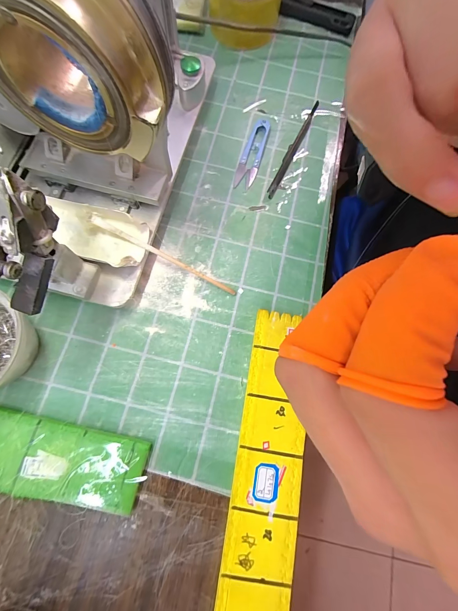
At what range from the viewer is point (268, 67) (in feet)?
1.226

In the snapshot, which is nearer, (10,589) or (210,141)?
(10,589)

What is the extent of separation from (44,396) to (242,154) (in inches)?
13.46

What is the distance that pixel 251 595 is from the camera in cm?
21.0

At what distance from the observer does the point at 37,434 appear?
0.234m

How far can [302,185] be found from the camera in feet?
1.075

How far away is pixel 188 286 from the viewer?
0.949 feet

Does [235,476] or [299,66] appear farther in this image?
[299,66]

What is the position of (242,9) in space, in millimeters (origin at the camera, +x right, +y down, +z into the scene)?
(17, -383, 349)

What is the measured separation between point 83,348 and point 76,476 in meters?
0.111

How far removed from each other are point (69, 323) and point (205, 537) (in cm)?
23.4

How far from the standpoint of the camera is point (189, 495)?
0.238 m

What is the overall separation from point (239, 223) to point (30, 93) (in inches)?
7.89

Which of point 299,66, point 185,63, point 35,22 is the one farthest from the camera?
point 299,66

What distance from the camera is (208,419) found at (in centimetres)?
25.2

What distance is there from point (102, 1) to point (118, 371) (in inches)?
10.06

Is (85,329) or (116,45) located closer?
(116,45)

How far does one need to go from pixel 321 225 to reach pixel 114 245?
0.230 metres

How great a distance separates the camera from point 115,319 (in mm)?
276

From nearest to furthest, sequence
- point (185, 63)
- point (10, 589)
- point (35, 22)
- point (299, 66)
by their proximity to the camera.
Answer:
point (35, 22)
point (10, 589)
point (185, 63)
point (299, 66)

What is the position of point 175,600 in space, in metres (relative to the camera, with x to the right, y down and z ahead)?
(-0.043, 0.239, 0.218)

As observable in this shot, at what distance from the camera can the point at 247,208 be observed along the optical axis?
1.037ft

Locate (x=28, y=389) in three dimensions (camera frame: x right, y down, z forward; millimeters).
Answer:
(-190, 80, 254)
